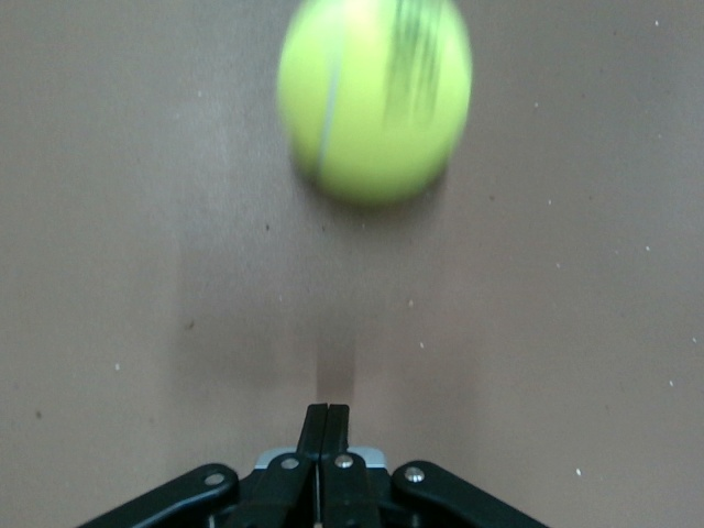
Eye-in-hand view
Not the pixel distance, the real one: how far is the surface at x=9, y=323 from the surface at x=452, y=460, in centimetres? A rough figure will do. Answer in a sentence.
The distance of the surface at x=9, y=323 from the surface at x=452, y=460 is about 19 cm.
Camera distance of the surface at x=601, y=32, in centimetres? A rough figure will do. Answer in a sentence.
The surface at x=601, y=32 has a depth from the camera of 21 cm.
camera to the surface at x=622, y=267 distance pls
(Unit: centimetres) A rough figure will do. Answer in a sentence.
The estimated depth of the surface at x=622, y=267 from the camera is 20 cm.
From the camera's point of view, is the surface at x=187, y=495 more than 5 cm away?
yep
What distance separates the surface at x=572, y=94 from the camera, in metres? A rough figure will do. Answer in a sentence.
The z-distance from the camera to the surface at x=572, y=94 is 0.20 m.
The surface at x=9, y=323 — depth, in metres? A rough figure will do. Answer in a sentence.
In camera coordinates, the surface at x=9, y=323 has a depth of 0.16 m.
